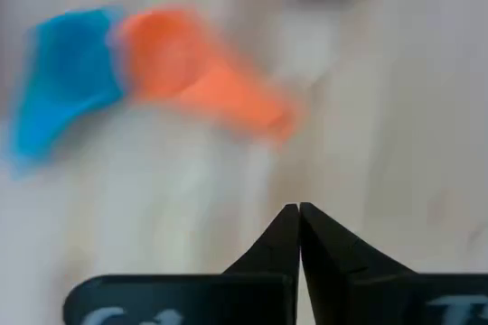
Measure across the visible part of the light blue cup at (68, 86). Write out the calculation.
Physical size ≈ 6.9 cm
Opposite edges: (24, 89), (121, 84)
Size in the image = √((121 - 24)² + (89 - 84)²) = 97 px
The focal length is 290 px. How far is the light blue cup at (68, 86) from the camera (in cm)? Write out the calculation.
Distance from the camera = focal length · physical size / size in the image = 290 · 6.9 / 97 = 20.6 cm
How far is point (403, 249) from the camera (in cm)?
20.5
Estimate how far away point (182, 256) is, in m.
0.228
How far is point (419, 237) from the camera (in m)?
0.203
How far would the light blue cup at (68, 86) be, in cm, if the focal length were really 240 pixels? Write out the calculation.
Distance from the camera = focal length · physical size / size in the image = 240 · 6.9 / 97 = 17.1 cm
